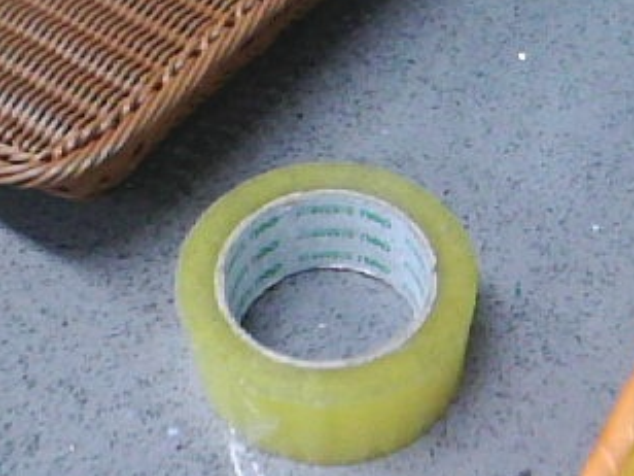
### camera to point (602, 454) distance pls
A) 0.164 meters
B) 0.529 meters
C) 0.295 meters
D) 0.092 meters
C)

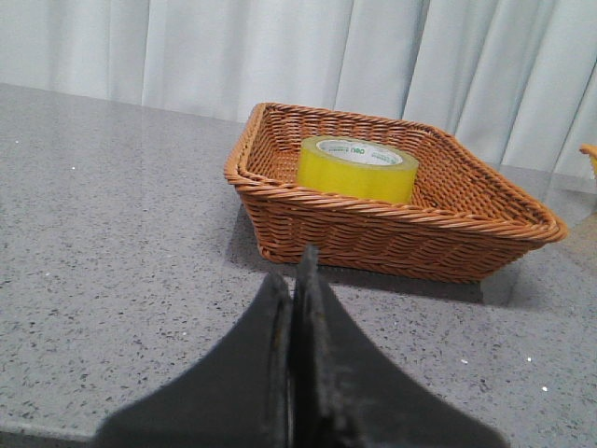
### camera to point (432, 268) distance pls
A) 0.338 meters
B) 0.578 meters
A)

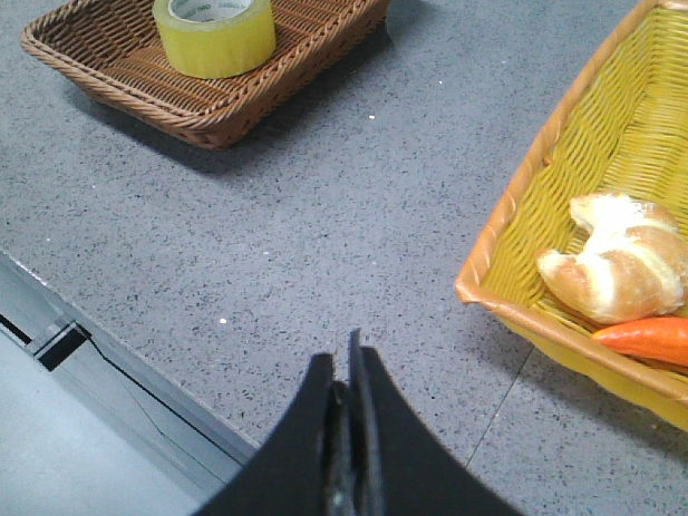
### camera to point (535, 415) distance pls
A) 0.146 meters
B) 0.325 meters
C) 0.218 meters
B)

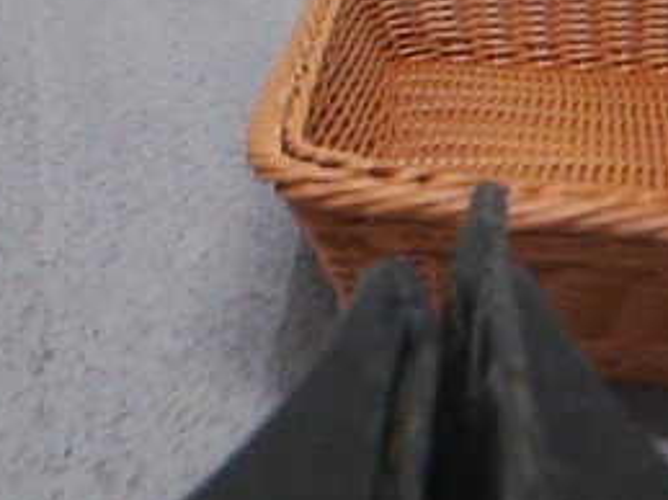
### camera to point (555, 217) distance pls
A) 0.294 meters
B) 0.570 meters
A)

